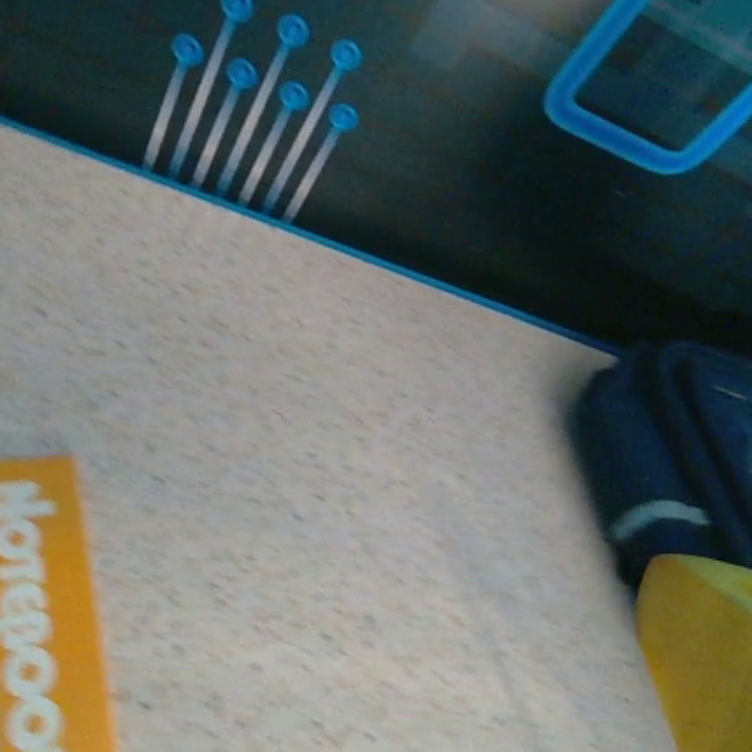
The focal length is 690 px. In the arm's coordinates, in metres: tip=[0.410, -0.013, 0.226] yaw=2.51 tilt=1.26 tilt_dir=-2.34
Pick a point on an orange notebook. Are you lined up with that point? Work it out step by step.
Orange notebook: pixel (6, 621)
Where the gripper would land if lowered vertically: below the image
Gap right in the image ≈ -0.034 m
Gap up in the image ≈ 0.063 m
Image right, in the arm's axes = (cos(yaw), sin(yaw)) = (cos(2.51), sin(2.51)) = (-0.807, 0.590)
Image up, in the arm's axes = (-sin(yaw), cos(yaw)) = (-0.590, -0.807)
Move = gap right × image right + gap up × image up = -0.034 × (-0.807, 0.590) + 0.063 × (-0.590, -0.807) = (-0.010, -0.071) m
Goal = tip + move = (0.410, -0.013) + (-0.010, -0.071) = (0.400, -0.084) m
Length of the move = √((-0.010)² + (-0.071)²) = 0.072 m
Lined up (within 0.02 m)? 0.072 ≥ 0.02, so no
